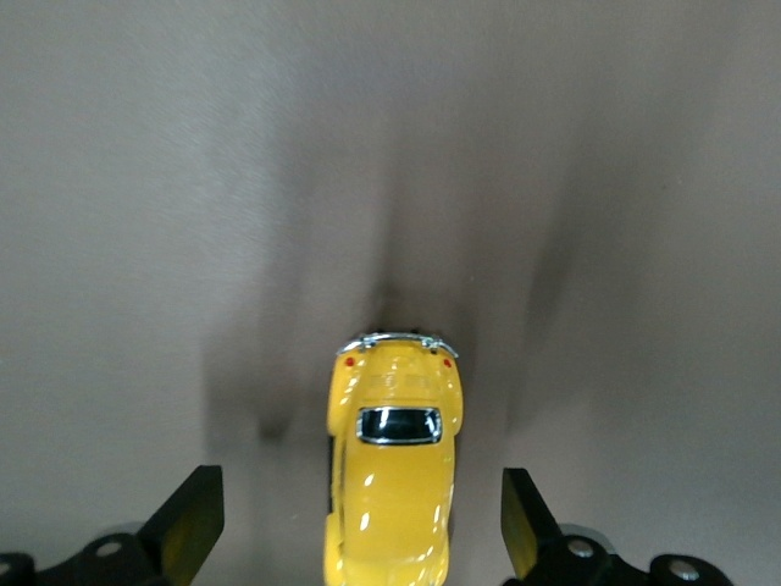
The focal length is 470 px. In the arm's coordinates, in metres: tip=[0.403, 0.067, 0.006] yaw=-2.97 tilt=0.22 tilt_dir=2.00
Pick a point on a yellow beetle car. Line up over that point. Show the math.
Yellow beetle car: pixel (392, 475)
Going straight down, the gripper lands at: (364, 477)
Error right in the image ≈ 0.008 m
Error up in the image ≈ 0.023 m
Image right, in the arm's axes = (cos(yaw), sin(yaw)) = (cos(-2.97), sin(-2.97)) = (-0.985, -0.171)
Image up, in the arm's axes = (-sin(yaw), cos(yaw)) = (0.171, -0.985)
Move = error right · image right + error up · image up = 0.008 · (-0.985, -0.171) + 0.023 · (0.171, -0.985) = (-0.004, -0.024) m
Goal = tip + move = (0.403, 0.067) + (-0.004, -0.024) = (0.399, 0.043) m
Distance to move = √((-0.004)² + (-0.024)²) = 0.024 m
Lined up to begin with (within 0.02 m)? 0.024 ≥ 0.02, so no
